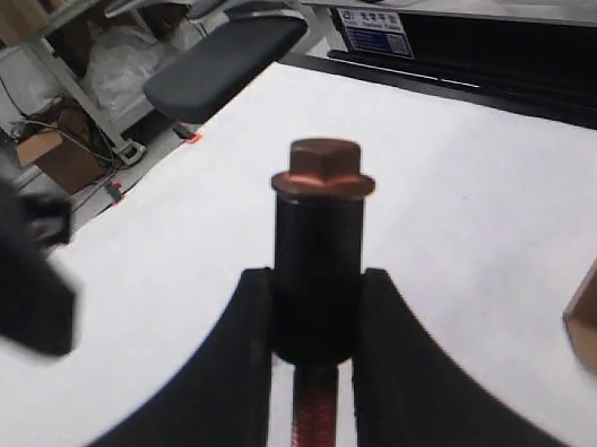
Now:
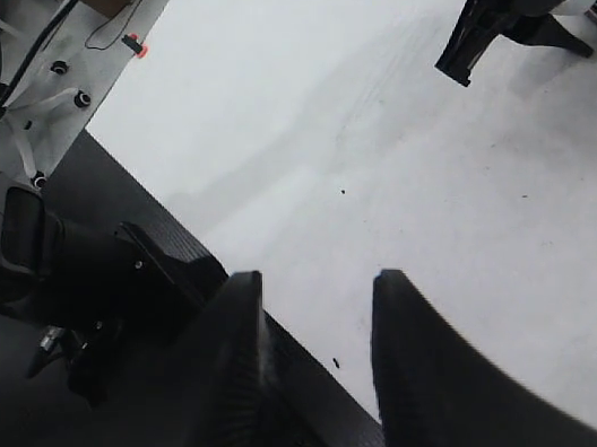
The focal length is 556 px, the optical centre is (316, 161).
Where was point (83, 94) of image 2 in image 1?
hidden
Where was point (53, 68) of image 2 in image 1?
out of view
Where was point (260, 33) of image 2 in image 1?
[127, 316]
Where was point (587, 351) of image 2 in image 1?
out of view
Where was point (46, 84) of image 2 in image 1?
out of view
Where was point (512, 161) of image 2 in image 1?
out of view
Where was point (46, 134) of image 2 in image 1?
out of view
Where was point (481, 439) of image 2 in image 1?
on the gripper
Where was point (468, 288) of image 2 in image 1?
out of view
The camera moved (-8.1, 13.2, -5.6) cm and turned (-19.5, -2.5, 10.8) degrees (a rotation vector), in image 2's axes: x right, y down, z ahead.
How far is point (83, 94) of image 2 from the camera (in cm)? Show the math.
Match in image 1: hidden, so can't triangulate
Depth ≈ 228.1 cm
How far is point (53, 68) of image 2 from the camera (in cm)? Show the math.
Match in image 1: out of view, so can't triangulate
Depth ≈ 249.7 cm
